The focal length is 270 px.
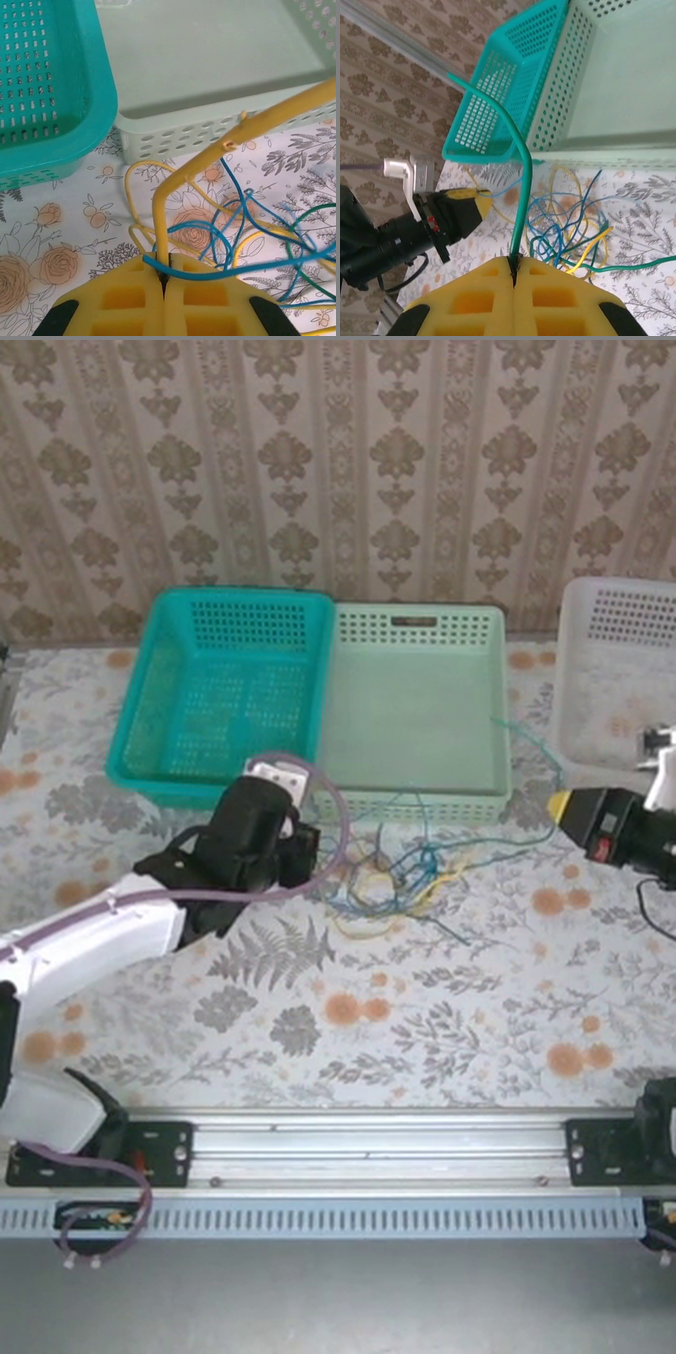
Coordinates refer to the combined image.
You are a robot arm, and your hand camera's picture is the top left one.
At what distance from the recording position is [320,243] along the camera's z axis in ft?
0.740

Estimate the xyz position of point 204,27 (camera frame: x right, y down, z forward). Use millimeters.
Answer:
(41, -159, 308)

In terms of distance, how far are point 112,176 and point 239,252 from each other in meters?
0.119

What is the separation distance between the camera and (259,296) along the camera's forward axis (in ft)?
0.210

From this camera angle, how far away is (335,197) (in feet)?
0.798

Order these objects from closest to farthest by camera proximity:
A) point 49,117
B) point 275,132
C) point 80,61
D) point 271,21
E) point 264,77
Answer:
point 80,61
point 49,117
point 275,132
point 264,77
point 271,21

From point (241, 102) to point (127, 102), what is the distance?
0.123 m

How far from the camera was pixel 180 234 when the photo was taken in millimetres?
216

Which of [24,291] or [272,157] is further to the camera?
[272,157]

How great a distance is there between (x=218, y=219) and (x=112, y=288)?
164mm

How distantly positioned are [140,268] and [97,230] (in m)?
0.139

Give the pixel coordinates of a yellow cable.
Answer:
[268,116]

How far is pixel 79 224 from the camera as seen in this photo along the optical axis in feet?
0.689

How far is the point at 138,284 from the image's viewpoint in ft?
0.231

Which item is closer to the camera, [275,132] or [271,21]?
[275,132]

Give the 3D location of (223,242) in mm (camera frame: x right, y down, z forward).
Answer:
(44, 59, 216)

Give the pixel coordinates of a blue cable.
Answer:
(252, 267)

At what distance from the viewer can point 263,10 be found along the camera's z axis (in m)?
0.328

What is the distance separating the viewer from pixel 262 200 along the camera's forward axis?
0.771 feet
